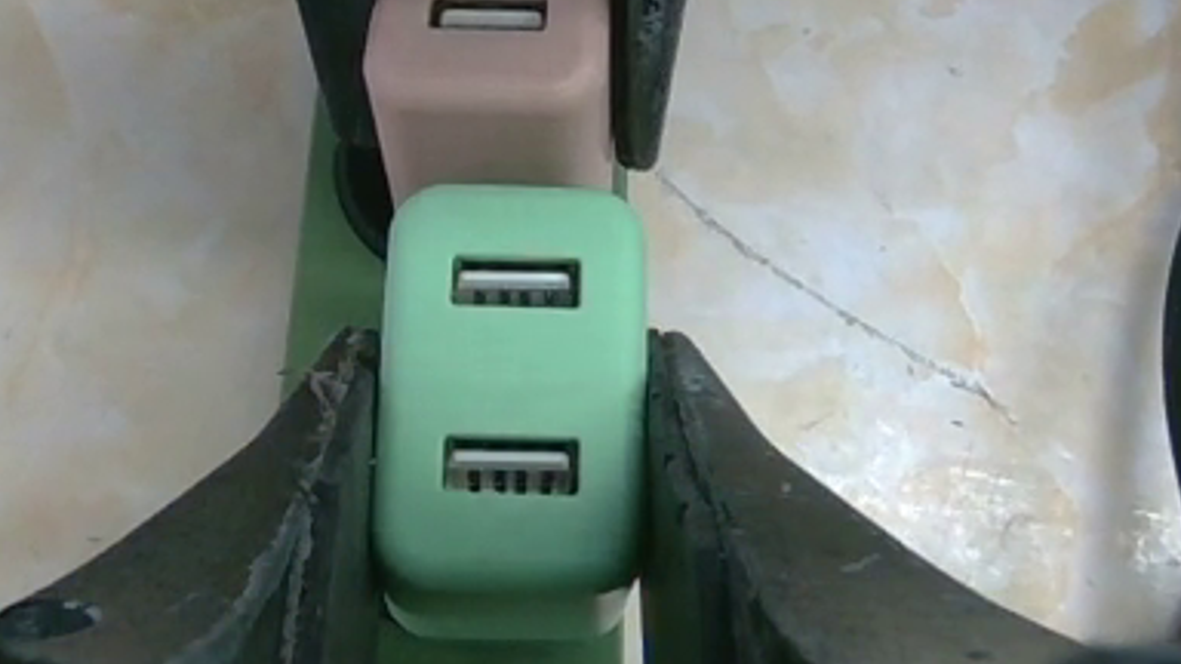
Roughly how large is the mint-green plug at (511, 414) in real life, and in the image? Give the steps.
Actual span ≈ 4.3 cm
Opposite edges: (503, 638), (521, 187)
Apparent span = √((521 − 503)² + (638 − 187)²) = 451 px
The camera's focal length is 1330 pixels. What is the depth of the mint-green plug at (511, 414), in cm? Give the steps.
Depth = focal length × actual span ÷ apparent span = 1330 × 4.3 ÷ 451 = 12.7 cm
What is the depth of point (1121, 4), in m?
0.247
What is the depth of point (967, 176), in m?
0.230
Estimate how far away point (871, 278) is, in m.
0.220
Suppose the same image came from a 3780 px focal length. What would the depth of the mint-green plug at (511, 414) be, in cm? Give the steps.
Depth = focal length × actual span ÷ apparent span = 3780 × 4.3 ÷ 451 = 36.0 cm
